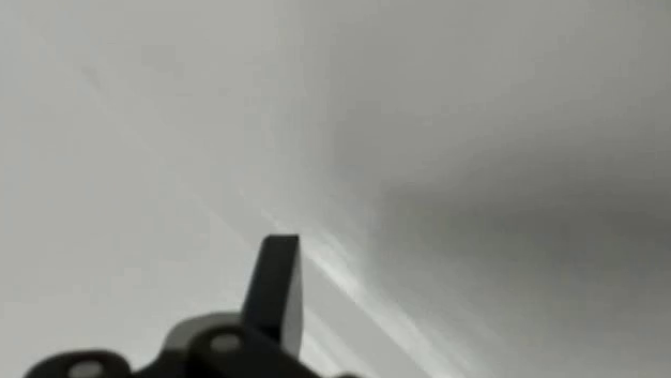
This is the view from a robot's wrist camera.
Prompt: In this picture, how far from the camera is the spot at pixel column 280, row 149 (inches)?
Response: Roughly 7.8 inches.

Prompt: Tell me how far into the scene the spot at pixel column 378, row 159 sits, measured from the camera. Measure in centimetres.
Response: The spot at pixel column 378, row 159 sits about 19.3 centimetres away.

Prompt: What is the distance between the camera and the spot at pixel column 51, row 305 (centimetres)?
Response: The camera is 22.5 centimetres from the spot at pixel column 51, row 305.

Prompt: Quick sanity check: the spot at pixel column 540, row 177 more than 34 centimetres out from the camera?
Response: No.

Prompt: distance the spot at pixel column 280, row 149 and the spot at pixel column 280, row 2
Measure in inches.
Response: Roughly 1.4 inches in a straight line.

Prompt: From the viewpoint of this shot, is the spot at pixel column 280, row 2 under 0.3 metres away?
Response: Yes.

